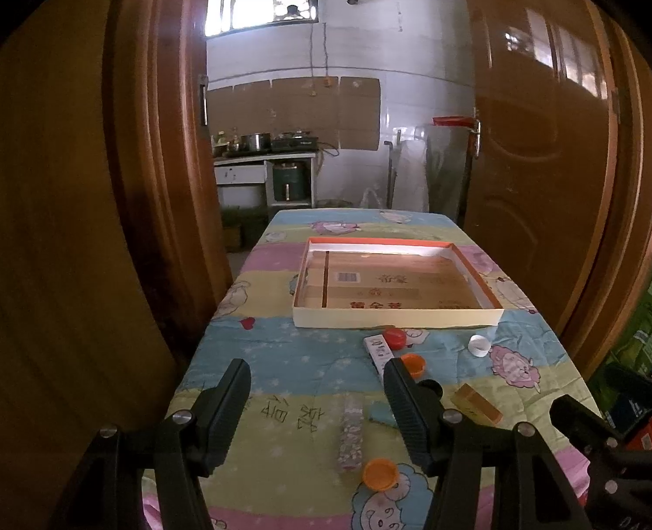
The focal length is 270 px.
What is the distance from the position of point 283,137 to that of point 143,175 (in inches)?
65.54

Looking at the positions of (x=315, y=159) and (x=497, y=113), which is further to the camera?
(x=315, y=159)

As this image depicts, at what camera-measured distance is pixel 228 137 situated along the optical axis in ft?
6.801

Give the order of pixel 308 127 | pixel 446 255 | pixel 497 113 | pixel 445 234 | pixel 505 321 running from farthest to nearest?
pixel 308 127 > pixel 497 113 > pixel 445 234 > pixel 446 255 > pixel 505 321

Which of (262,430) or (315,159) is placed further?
(315,159)

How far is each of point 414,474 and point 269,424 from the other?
0.466 feet

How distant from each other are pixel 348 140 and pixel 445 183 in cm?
91.3

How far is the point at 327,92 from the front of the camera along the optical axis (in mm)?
1915

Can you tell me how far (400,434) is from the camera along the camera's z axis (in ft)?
0.677

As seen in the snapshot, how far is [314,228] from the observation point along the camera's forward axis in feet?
2.208

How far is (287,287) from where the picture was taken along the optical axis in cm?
42.3

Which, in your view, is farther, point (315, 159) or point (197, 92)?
point (315, 159)

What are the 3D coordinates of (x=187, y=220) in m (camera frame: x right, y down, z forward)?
(-0.178, -0.062, 0.311)

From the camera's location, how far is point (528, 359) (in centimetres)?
27.2

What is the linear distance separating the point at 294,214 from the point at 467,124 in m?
1.353

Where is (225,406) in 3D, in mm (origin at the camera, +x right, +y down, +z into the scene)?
(-34, 47, 77)

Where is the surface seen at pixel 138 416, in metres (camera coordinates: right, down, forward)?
(-0.191, 0.147, 0.190)

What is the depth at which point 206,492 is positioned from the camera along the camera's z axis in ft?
0.479

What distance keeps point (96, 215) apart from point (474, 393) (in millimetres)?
391

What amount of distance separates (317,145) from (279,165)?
1.044ft

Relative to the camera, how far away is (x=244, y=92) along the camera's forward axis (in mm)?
1900

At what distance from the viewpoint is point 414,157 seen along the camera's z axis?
4.806ft

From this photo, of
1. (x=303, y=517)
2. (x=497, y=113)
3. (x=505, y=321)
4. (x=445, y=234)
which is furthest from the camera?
(x=497, y=113)
